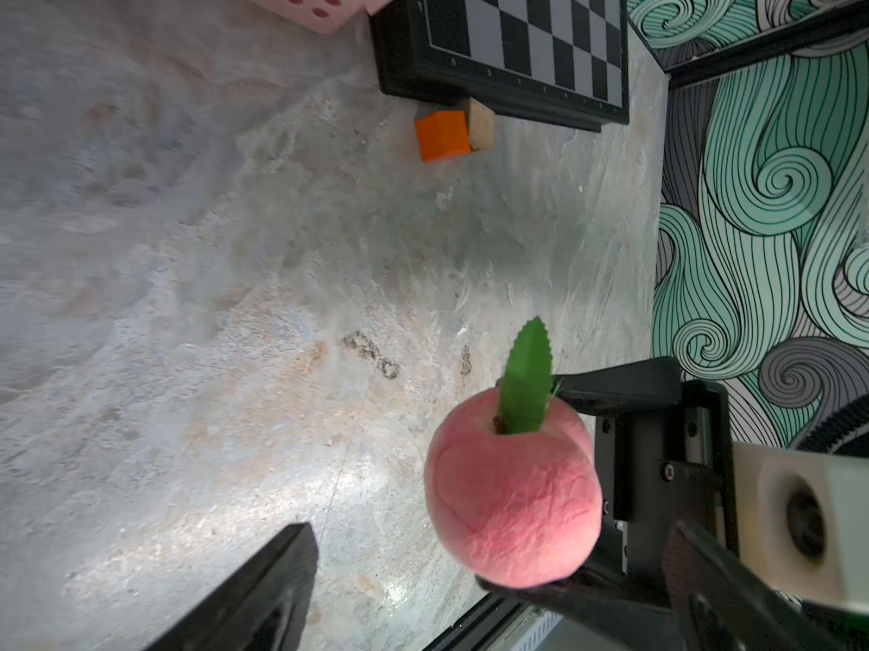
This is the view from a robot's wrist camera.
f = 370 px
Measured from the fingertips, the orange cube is 273 millimeters away.
